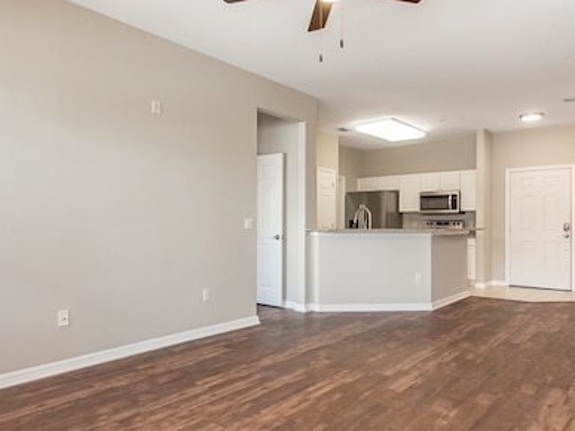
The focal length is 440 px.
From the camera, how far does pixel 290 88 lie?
5.29 metres

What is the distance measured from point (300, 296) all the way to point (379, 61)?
2812 millimetres

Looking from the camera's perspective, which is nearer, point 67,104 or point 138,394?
point 138,394

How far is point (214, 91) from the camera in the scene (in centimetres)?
438

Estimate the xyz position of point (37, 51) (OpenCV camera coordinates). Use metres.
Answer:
(-1.76, -1.15, 3.11)

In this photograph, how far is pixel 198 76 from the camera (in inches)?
166

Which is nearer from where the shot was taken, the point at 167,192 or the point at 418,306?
the point at 167,192

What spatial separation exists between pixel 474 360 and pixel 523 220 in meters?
4.94

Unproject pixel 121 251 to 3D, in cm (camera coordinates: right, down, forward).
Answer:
(-136, 30, 354)

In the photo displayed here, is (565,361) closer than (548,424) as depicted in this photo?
No

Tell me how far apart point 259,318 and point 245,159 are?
1.78m

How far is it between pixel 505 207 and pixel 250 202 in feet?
16.9

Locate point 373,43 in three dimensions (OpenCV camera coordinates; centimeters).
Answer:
(76, -152, 404)

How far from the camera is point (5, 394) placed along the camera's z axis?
2.71m

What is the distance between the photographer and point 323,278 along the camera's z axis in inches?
216

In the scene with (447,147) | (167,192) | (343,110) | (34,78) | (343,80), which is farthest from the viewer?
(447,147)

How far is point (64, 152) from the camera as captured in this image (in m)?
3.22

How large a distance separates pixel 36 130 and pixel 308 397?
2.59 m

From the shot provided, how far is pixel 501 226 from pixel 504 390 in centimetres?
553

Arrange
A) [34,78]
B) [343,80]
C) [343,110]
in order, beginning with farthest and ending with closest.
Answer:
[343,110] > [343,80] > [34,78]

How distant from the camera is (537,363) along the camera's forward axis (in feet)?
11.2

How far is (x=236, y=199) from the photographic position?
457cm

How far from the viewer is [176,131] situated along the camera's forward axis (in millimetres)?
3999
